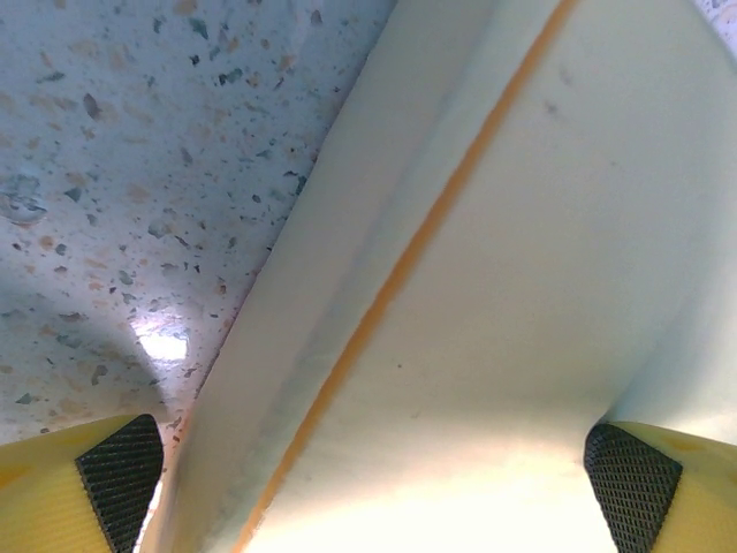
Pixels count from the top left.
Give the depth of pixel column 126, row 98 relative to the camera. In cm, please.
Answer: 7.2 cm
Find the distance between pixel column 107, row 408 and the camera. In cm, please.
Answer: 9.4 cm
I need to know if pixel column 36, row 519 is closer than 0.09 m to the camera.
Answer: Yes
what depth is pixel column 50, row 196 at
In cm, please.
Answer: 7.4 cm
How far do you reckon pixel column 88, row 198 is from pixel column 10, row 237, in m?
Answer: 0.014 m
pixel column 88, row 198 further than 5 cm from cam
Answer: Yes
